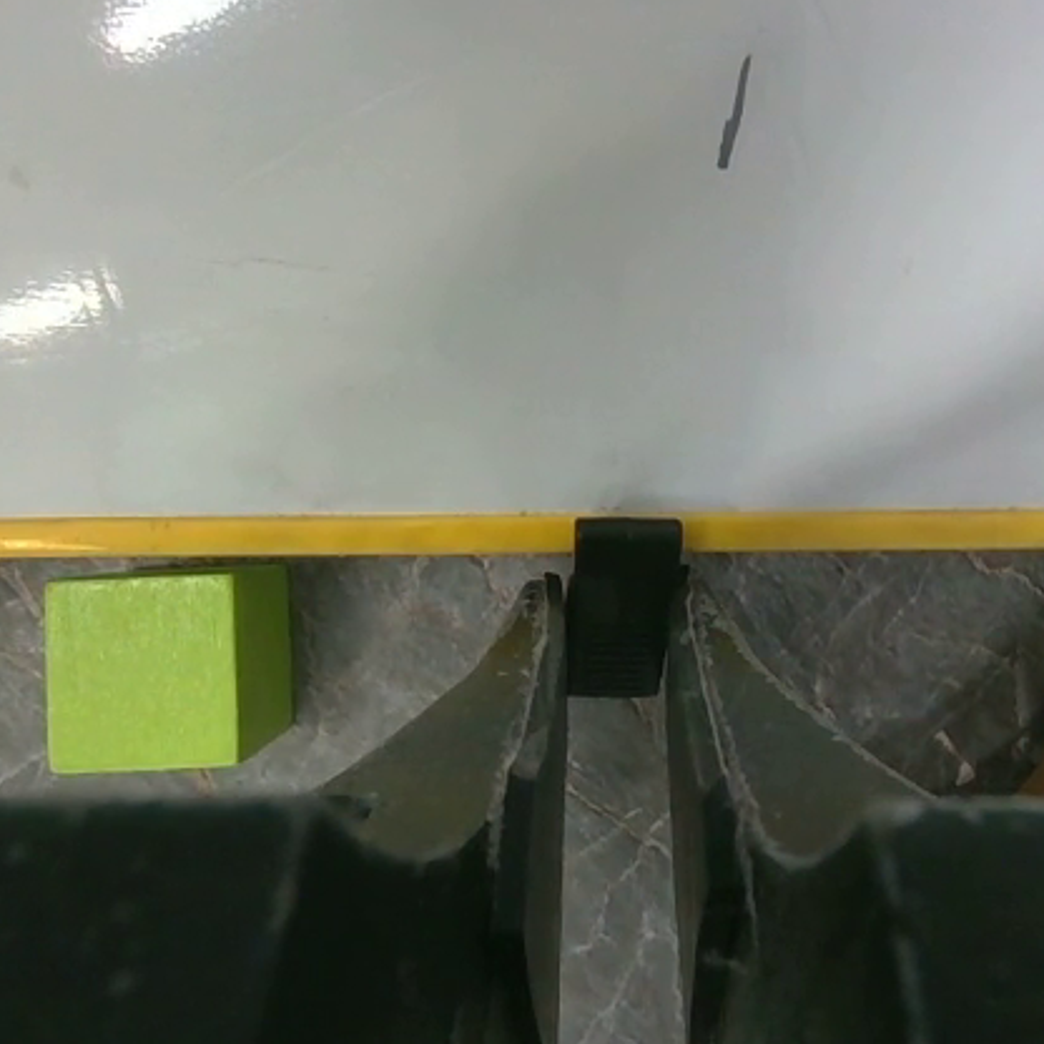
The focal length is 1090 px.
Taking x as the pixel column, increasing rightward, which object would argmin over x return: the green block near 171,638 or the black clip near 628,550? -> the green block
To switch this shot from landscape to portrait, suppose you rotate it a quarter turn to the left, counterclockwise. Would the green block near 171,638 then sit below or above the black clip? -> below
